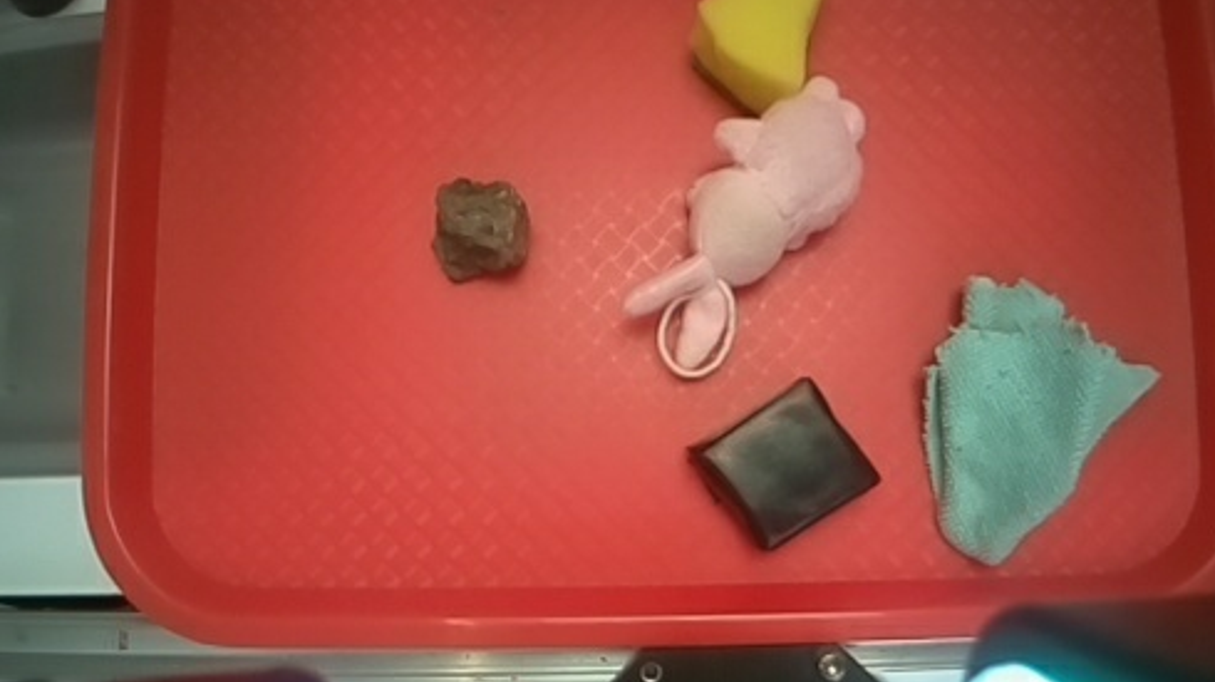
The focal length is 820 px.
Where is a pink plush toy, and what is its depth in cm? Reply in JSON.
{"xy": [762, 209], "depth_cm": 25.7}
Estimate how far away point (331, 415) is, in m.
0.28
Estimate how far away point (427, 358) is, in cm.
28.6
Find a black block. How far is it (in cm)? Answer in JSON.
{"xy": [782, 465], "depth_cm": 26.3}
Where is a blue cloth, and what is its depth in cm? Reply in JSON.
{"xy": [1020, 417], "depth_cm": 26.3}
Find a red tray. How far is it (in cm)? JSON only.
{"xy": [264, 499], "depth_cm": 28.3}
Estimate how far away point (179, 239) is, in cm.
28.8
